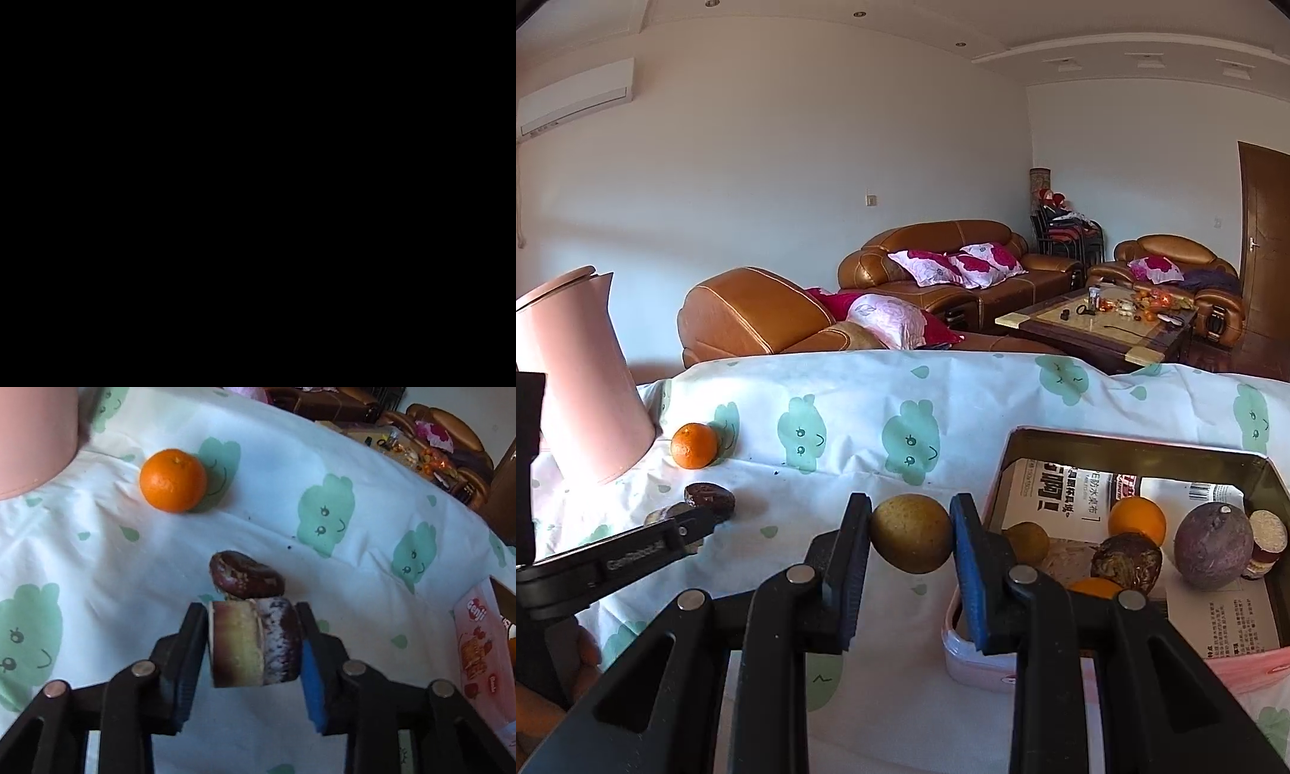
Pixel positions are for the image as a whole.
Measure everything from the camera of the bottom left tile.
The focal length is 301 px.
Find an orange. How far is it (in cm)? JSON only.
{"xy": [172, 480], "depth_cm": 18.8}
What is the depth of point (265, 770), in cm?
10.4
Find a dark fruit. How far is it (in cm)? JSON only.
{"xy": [246, 576], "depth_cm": 14.7}
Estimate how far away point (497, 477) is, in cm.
305.0
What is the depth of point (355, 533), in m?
0.229
